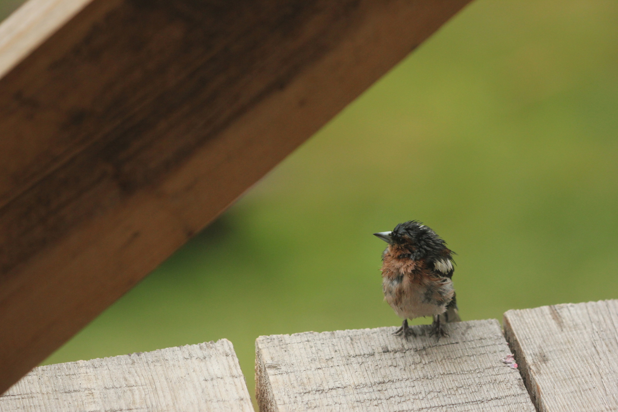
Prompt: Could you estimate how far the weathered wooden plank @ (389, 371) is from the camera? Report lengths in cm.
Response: That's 60.2 cm.

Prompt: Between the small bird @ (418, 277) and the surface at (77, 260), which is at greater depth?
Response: Probably the small bird @ (418, 277).

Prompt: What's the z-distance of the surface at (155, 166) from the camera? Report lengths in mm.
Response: Depth: 449 mm.

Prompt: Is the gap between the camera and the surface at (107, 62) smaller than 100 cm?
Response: Yes

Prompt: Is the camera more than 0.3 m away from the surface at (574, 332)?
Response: Yes

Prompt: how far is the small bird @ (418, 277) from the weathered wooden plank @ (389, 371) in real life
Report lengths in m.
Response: Roughly 0.210 m in a straight line.

